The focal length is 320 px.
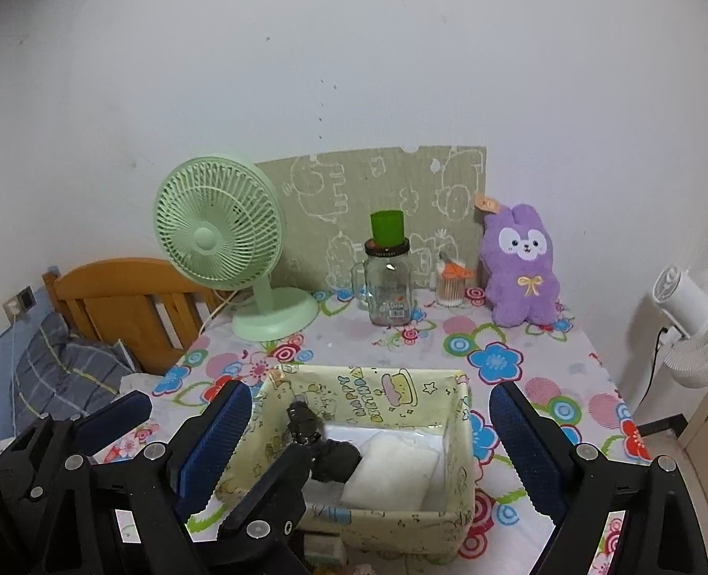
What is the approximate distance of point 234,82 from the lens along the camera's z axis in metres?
0.514

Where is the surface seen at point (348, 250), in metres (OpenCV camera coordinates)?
(-0.011, -0.076, 0.650)

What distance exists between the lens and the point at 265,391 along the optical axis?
297mm

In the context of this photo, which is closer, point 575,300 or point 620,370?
point 575,300

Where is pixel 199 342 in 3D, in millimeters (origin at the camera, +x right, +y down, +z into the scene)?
(-300, 104, 562)

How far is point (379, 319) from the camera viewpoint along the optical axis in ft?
1.755

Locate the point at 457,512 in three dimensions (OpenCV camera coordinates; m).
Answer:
(0.067, 0.150, 0.166)

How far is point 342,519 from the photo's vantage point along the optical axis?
0.576 ft

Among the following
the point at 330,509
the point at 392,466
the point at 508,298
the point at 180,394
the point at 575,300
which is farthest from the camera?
the point at 575,300

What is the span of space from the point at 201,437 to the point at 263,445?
22.2cm

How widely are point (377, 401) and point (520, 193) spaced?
1.552ft

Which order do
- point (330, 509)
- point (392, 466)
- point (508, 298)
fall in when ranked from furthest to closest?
point (508, 298)
point (392, 466)
point (330, 509)

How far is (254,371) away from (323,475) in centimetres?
24.1

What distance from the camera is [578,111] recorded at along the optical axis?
16.96 inches

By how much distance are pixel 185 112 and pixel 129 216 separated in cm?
32.8

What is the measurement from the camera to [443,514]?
0.166 meters

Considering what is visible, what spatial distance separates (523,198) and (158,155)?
0.798m

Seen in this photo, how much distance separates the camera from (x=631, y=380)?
67.3cm

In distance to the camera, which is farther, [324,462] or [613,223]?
[613,223]

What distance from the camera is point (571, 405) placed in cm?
32.2

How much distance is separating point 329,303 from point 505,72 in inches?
22.32

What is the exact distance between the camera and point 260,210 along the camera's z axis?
0.414 meters

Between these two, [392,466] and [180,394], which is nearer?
[392,466]
